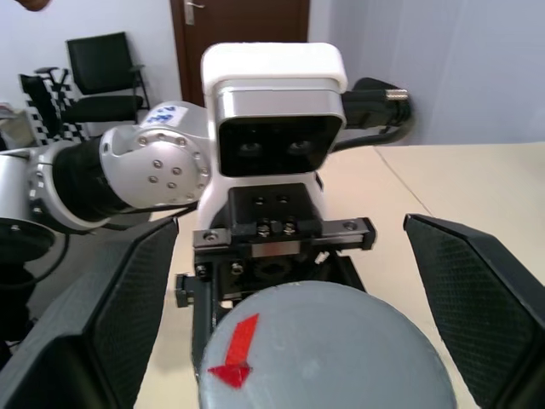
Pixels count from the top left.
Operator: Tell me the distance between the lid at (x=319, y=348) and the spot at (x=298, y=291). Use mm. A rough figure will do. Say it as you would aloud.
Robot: fifteen millimetres
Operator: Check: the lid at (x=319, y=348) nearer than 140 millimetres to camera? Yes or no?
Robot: yes
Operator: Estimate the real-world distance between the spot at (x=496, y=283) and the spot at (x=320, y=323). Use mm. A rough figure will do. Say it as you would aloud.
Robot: thirty-six millimetres
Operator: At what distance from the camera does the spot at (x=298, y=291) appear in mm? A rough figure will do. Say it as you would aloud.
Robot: eighty millimetres
